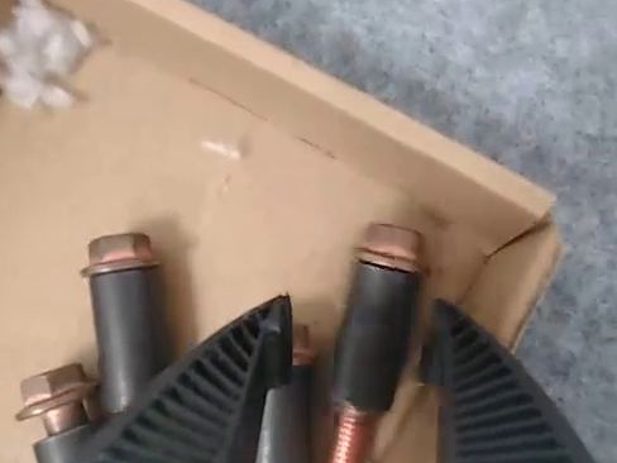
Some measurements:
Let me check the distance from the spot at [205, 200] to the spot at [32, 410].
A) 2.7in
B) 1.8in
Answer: A) 2.7in
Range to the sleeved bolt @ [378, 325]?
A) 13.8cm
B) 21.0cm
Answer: A) 13.8cm
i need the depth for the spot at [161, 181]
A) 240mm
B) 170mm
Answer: B) 170mm
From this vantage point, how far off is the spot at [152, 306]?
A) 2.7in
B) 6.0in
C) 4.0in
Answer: B) 6.0in
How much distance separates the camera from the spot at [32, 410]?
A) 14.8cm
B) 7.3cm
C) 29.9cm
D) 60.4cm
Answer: A) 14.8cm
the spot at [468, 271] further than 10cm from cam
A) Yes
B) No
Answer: A) Yes
